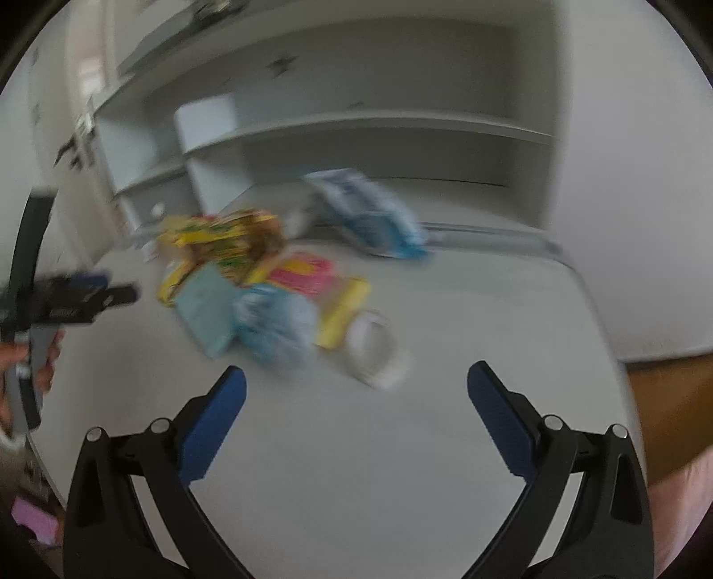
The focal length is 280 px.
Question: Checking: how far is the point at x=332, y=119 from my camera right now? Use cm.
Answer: Close to 27.7 cm.

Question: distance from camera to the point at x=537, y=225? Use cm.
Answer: I'd say 30.1 cm.

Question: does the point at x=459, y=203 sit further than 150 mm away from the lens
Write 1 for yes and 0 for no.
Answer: 1

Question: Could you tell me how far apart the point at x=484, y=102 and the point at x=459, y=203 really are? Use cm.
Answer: It comes to 18.1 cm.

